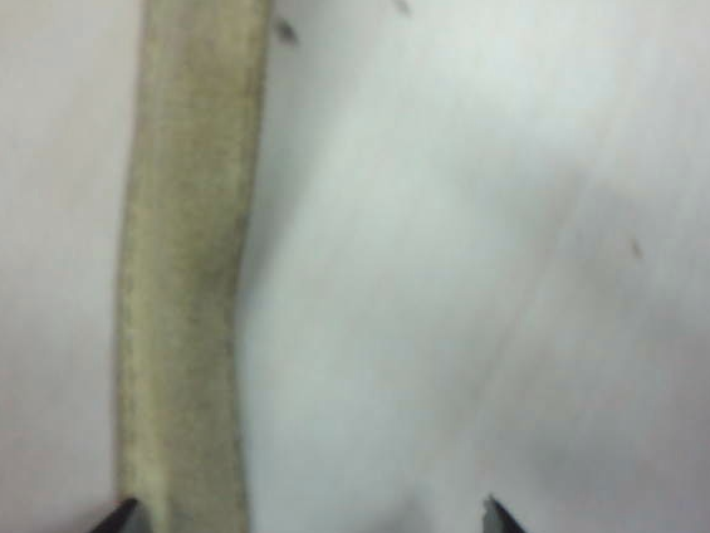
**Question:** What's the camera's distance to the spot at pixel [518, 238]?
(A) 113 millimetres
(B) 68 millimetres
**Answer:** A

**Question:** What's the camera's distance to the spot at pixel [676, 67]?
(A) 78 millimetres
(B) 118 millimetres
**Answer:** B

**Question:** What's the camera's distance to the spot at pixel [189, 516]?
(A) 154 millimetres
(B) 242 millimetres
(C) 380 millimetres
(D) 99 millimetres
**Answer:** D

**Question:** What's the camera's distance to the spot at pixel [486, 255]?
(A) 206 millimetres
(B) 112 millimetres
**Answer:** B

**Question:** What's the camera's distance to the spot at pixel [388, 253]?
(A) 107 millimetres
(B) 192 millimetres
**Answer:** A

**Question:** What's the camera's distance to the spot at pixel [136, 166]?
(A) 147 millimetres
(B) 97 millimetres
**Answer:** B

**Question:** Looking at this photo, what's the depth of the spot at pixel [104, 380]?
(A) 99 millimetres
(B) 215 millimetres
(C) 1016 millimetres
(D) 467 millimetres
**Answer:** A

